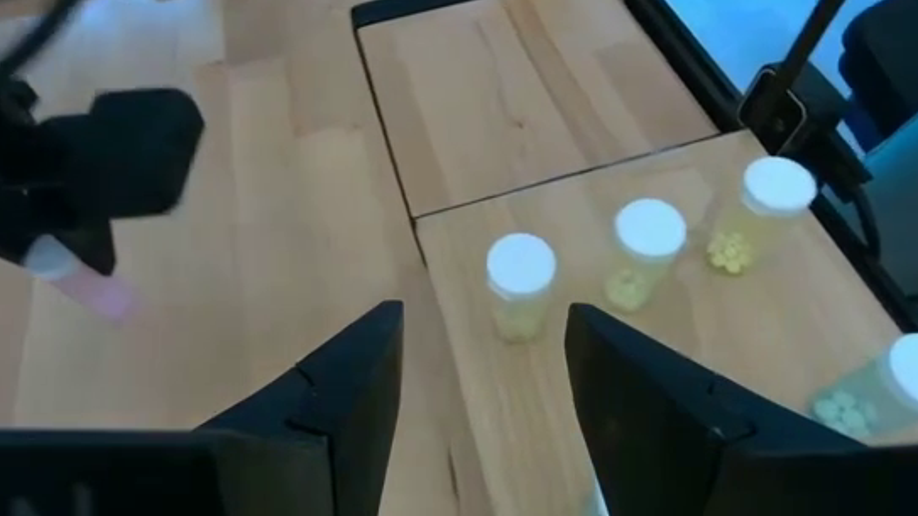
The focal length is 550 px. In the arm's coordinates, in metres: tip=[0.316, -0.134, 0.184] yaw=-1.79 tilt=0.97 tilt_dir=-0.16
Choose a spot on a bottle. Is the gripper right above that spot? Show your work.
Bottle: at (754, 222)
Spot straight below the gripper: (496, 483)
Error right in the picture ≈ 0.115 m
Error up in the picture ≈ 0.089 m
Picture right, in the arm's axes = (cos(yaw), sin(yaw)) = (cos(-1.79), sin(-1.79)) = (-0.217, -0.976)
Picture up, in the arm's axes = (-sin(yaw), cos(yaw)) = (0.976, -0.217)
Move = error right × picture right + error up × picture up = 0.115 × (-0.217, -0.976) + 0.089 × (0.976, -0.217) = (0.062, -0.132) m
Target = tip + move = (0.316, -0.134) + (0.062, -0.132) = (0.378, -0.266) m
Distance to move = √(0.062² + (-0.132)²) = 0.146 m
Lined up (within 0.02 m)? 0.146 ≥ 0.02, so no
